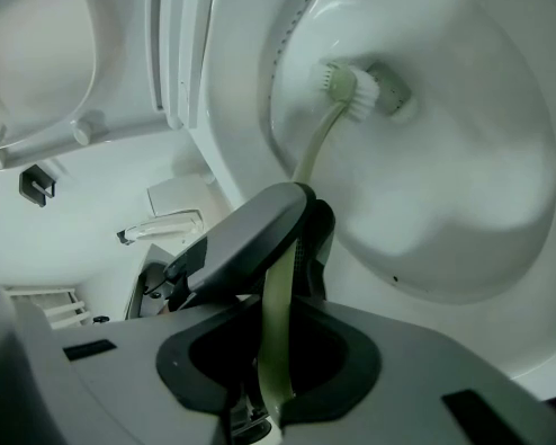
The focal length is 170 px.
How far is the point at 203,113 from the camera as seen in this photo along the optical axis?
21.2cm

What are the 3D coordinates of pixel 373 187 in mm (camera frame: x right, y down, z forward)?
(159, -57, 260)

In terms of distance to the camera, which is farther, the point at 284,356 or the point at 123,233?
the point at 123,233

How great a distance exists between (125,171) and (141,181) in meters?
0.17

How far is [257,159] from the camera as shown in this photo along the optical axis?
0.24 metres

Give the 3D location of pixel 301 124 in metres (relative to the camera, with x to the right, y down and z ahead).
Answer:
(0.042, -0.175, 0.275)

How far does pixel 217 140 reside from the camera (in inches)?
8.61

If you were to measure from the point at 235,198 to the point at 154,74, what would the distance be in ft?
0.81

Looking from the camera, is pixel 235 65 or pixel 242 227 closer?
pixel 242 227

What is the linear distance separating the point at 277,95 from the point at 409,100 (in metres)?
0.24

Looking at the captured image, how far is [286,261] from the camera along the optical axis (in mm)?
89

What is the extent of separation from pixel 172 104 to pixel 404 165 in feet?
1.33

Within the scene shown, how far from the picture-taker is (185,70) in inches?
6.38

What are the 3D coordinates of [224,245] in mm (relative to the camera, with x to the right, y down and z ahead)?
(-29, 12, 90)

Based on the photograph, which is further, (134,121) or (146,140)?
(146,140)

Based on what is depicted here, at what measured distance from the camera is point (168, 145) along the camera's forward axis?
0.81 meters

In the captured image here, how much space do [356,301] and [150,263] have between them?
20.3cm

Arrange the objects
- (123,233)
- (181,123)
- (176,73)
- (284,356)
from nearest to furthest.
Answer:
1. (284,356)
2. (176,73)
3. (181,123)
4. (123,233)

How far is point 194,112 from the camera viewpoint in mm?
219

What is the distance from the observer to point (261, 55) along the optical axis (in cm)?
17.7

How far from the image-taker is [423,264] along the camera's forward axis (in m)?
0.19

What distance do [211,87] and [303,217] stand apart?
22.9 cm

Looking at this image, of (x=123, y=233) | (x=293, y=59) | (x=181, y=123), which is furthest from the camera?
(x=123, y=233)
